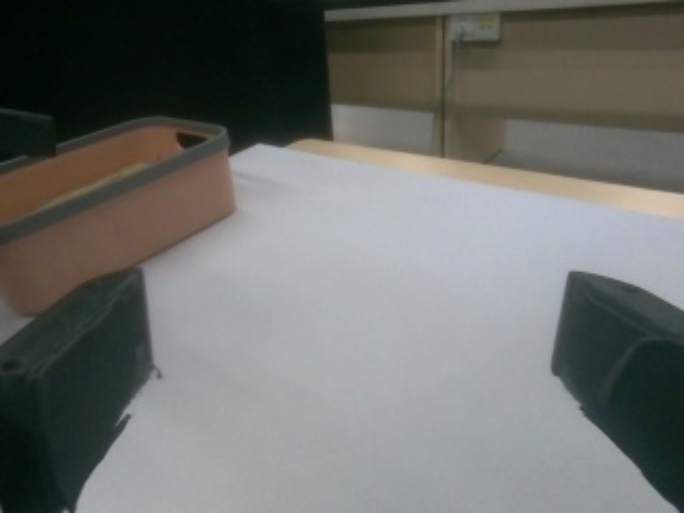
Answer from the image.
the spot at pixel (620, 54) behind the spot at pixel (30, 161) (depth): 0.95 m
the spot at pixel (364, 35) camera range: 1.87 m
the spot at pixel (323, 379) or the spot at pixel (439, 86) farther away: the spot at pixel (439, 86)
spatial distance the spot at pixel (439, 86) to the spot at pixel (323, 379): 1.72 m
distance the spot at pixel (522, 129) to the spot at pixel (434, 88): 0.92 m
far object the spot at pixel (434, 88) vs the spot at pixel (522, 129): the spot at pixel (522, 129)
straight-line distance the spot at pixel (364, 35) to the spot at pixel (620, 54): 0.90 m
